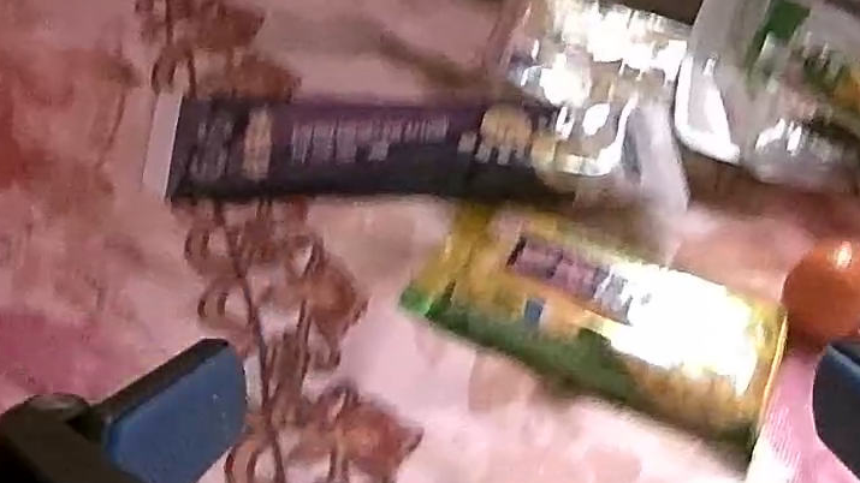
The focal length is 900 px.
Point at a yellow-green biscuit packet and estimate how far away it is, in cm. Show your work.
Position in the image: (647, 337)
Opposite edges: (439, 250), (770, 385)
Size in pixels = sqrt((770 - 439)^2 + (385 - 250)^2) = 357 px
Actual size ≈ 10.6 cm
Depth = focal length * actual size / size in pixels = 900 * 10.6 / 357 = 26.7 cm
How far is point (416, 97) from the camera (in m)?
0.321
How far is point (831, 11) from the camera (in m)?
0.363
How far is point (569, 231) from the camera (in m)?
0.284
